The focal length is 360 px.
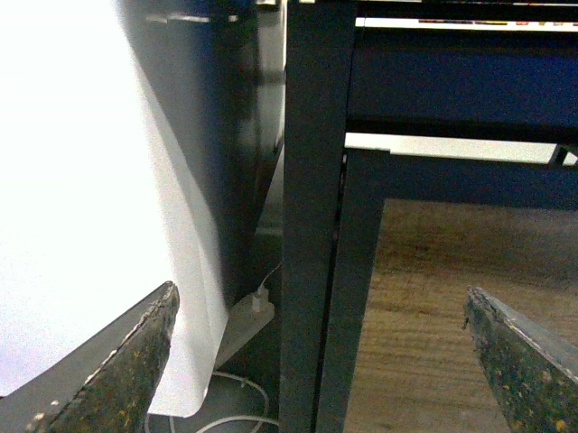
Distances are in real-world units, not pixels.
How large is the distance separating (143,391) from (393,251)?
0.215 meters

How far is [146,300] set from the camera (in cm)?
8.7

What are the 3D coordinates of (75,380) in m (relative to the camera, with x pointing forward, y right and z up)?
(0.064, -0.038, -0.029)

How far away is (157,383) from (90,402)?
28mm

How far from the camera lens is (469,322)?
9.8 cm

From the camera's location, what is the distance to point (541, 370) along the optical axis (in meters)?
0.073

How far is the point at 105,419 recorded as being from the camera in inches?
2.69

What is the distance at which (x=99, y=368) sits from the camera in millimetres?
66

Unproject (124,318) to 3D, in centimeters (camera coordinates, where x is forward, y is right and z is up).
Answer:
(8.0, -3.7, -2.2)

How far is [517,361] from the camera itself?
0.259ft

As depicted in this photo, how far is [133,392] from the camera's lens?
0.254ft

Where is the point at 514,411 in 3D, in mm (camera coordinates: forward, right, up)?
(80, 51, -43)

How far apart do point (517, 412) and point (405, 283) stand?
208 millimetres

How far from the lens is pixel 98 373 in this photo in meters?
0.066

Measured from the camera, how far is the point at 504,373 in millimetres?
83
